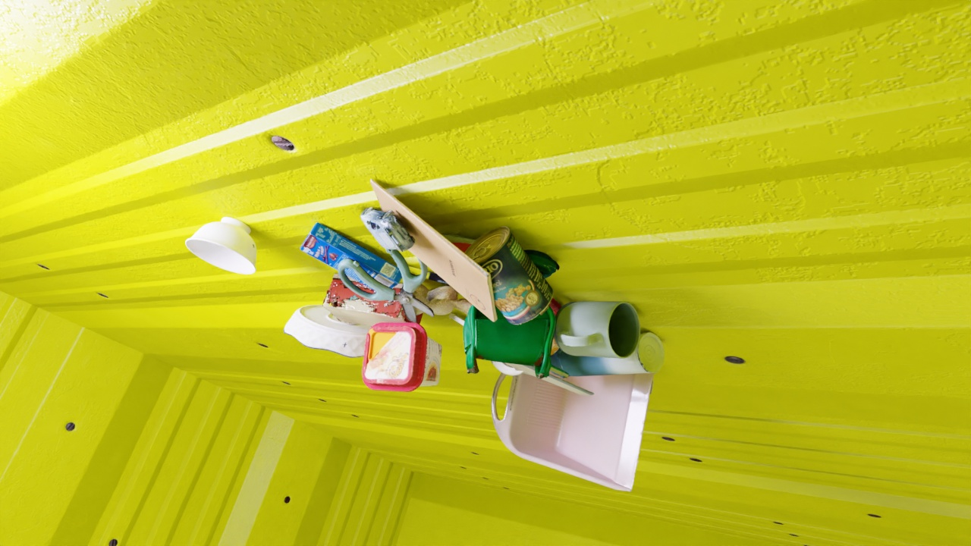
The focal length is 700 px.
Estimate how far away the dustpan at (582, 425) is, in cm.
124.5
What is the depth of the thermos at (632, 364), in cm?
115.8
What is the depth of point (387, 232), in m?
0.918
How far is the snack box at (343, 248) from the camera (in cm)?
111.3
